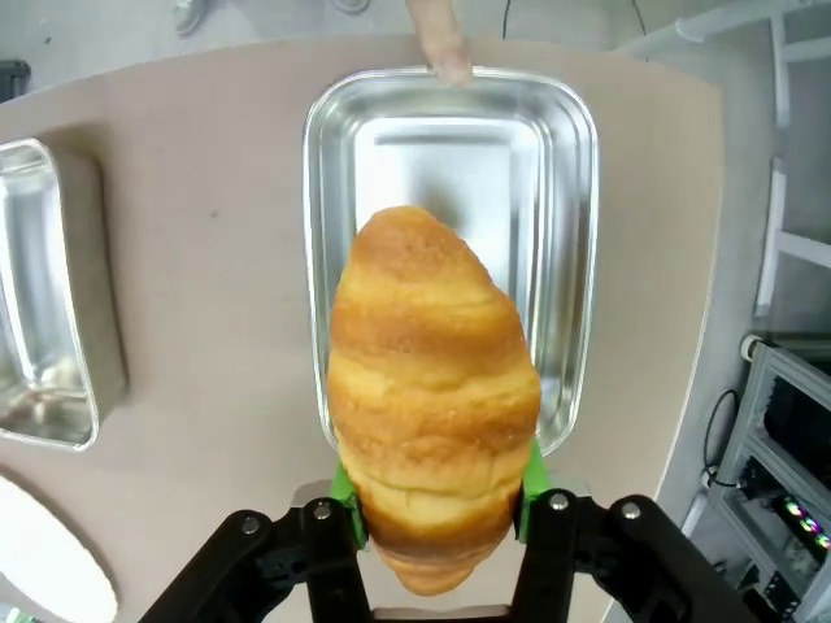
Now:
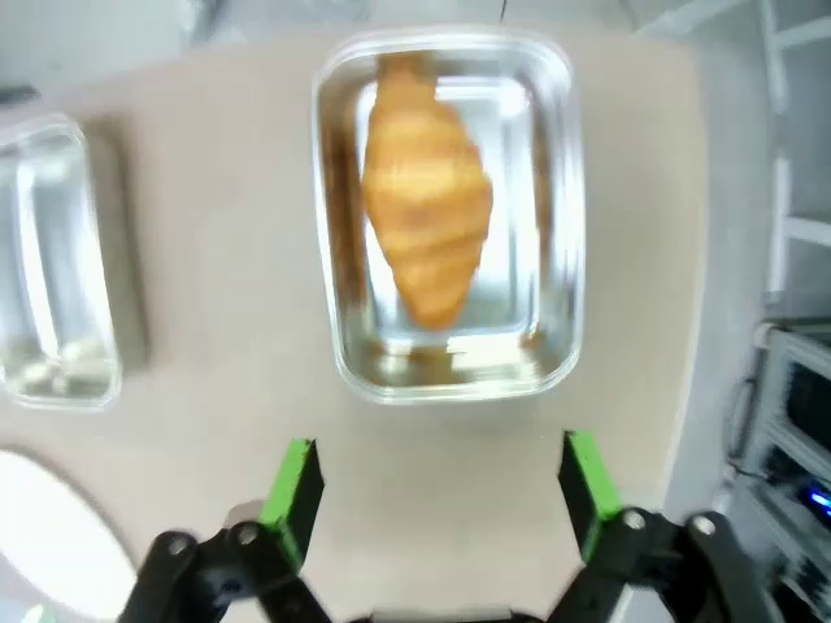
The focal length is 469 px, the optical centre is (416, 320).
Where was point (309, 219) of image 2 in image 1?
[298, 256]
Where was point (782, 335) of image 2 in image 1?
[767, 349]
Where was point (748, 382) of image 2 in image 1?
[729, 392]
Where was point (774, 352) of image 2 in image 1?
[758, 365]
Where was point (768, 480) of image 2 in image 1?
[742, 490]
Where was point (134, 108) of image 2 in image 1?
[111, 120]
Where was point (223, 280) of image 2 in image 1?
[205, 314]
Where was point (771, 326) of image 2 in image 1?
[757, 339]
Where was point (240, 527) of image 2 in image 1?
on the gripper
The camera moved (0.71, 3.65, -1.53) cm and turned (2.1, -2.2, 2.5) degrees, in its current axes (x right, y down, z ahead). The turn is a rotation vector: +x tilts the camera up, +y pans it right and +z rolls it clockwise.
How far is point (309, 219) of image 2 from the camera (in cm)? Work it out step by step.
Match in image 1: (298, 256)
Lens distortion: small
With the camera's turn undone = (298, 256) rotated by (-2.1, 2.2, -2.5) degrees = (315, 279)
Disparity in y = 279 − 219 = 60 px
Pixels from centre = 279 − 320 = -41 px
Depth = (focal length × move down − pixels from centre × move ahead) ÷ disparity = (469 × 3.65 − (-41) × (-1.53)) ÷ 60 = (1711.85 − 62.73) ÷ 60 = 1649.12 ÷ 60 = 27.5 cm
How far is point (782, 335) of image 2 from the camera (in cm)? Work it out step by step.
Match in image 1: (767, 349)
Lens distortion: too large to triangulate
Estimated depth ≈ 110.5 cm
